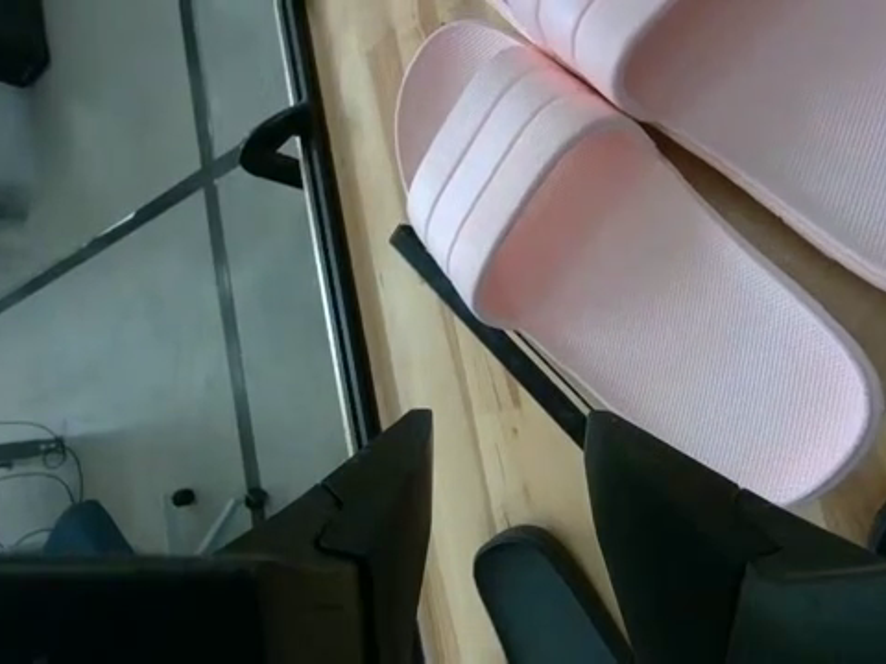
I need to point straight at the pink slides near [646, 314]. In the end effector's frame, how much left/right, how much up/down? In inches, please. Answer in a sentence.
It's 2.5 inches to the right and 0.8 inches down in the gripper's frame.

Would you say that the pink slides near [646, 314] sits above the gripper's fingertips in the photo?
Yes.

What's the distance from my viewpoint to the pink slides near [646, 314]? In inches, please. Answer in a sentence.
The camera is separated from the pink slides near [646, 314] by 9.8 inches.

